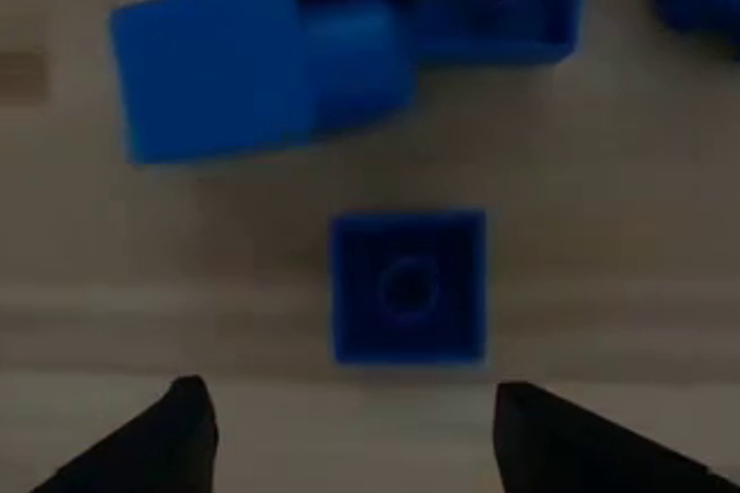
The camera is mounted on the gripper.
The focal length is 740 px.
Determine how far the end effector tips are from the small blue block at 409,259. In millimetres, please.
about 52mm

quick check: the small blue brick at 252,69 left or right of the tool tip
left

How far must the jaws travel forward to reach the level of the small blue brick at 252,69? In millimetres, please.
about 54mm

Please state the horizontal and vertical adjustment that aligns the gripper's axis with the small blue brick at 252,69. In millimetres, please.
left 19mm, up 46mm

